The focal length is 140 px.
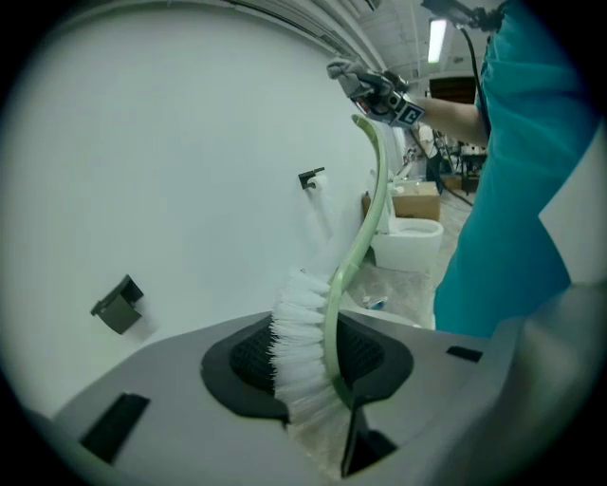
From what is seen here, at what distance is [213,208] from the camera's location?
1.761 ft

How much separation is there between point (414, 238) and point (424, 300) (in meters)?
0.526

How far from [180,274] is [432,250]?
167.2cm

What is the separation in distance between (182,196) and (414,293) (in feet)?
5.474

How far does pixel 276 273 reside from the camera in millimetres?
792

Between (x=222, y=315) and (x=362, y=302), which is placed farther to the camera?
(x=362, y=302)

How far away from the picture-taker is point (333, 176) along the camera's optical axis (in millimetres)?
1126

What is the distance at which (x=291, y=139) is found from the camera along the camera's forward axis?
0.792 m

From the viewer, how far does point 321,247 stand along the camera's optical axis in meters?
1.076

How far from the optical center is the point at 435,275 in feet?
3.446

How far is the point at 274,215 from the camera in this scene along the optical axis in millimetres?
759

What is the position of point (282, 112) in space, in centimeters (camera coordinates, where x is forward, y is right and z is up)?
(71.4, -13.5, 81.2)

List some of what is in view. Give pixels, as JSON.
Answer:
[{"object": "toilet brush", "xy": [302, 346]}]

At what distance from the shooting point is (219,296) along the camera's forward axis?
0.567m

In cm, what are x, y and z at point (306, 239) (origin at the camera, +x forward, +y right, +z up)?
(95.2, 2.1, 1.5)

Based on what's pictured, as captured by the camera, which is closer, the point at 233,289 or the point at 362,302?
the point at 233,289

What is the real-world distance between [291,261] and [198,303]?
0.541 metres

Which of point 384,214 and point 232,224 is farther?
point 384,214
